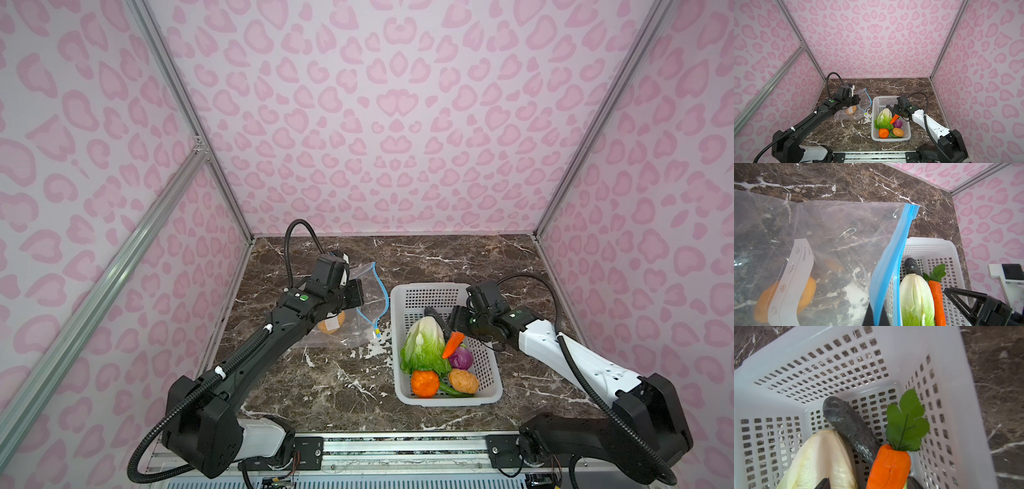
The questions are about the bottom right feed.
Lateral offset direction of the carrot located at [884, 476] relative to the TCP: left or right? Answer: Right
